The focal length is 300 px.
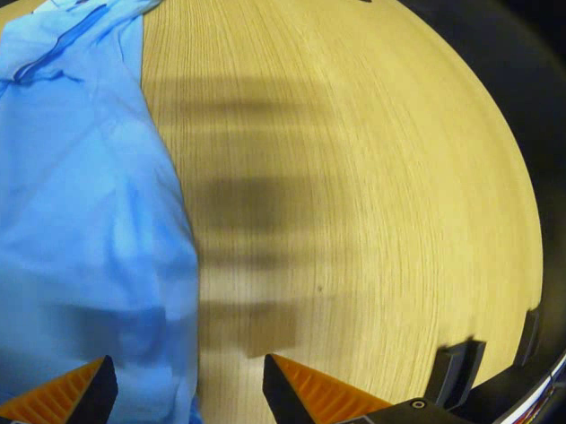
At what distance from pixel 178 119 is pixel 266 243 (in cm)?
11.6

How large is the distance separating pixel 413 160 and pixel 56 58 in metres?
0.335

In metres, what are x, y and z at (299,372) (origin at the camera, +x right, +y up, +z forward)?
(0.014, -0.084, 0.118)

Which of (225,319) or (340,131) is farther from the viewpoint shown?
(340,131)

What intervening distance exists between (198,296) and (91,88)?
7.86 inches

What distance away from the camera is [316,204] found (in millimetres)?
188

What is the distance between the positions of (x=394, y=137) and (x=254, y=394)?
0.238 meters

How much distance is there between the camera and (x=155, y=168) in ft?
0.547

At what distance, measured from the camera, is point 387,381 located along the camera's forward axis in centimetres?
16.7

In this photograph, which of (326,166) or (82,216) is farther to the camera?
(326,166)

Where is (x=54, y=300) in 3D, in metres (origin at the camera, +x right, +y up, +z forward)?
(-0.137, -0.062, 0.127)

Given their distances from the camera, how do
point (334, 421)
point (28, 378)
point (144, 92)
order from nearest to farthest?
point (334, 421) < point (28, 378) < point (144, 92)

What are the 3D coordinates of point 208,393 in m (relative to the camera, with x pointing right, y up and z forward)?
(-0.036, -0.127, 0.141)

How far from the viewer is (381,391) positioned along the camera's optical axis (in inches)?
6.46

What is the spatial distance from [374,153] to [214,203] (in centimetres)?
13.0

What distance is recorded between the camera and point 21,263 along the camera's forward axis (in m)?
0.126

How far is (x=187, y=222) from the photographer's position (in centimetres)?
16.2

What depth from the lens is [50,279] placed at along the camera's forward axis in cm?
13.1

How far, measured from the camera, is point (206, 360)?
14.7 centimetres

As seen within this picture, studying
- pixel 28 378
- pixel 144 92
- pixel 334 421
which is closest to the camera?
pixel 334 421

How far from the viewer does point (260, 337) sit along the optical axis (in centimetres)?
15.7

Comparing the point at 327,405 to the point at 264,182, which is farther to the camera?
the point at 264,182

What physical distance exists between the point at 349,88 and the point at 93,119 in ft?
0.701
